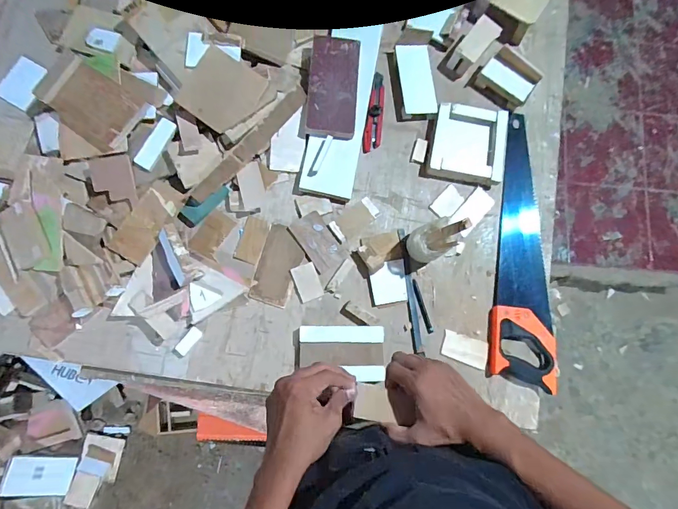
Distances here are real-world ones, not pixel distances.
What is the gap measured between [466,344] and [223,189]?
51.9 centimetres

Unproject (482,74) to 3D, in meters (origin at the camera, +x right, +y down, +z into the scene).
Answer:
(0.276, -0.346, 0.739)

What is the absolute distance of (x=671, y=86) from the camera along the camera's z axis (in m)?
1.403

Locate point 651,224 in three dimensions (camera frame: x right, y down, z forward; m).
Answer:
(1.098, -0.106, 1.350)

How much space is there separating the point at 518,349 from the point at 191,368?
1.894 feet

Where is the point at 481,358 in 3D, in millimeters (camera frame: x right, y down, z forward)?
(257, 189, 694)

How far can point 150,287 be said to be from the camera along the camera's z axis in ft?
2.143

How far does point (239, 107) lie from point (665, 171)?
59.34 inches

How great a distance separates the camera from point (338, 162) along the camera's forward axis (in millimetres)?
700

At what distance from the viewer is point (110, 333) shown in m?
0.651

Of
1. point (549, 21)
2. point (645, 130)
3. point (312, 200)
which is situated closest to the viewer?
point (312, 200)

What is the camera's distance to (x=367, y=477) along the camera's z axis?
385 mm

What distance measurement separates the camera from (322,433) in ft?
1.422

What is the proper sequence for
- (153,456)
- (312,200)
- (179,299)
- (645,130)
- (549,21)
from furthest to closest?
1. (645,130)
2. (153,456)
3. (549,21)
4. (312,200)
5. (179,299)

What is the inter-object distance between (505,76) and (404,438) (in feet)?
2.187

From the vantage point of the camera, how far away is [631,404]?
4.604 feet

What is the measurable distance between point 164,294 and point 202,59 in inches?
16.03

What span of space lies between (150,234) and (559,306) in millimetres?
1373

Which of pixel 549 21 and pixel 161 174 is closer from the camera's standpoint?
pixel 161 174

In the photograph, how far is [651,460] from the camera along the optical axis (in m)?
1.345

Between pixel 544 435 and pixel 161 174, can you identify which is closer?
pixel 161 174

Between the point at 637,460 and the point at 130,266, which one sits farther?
the point at 637,460

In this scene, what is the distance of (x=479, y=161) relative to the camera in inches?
28.55
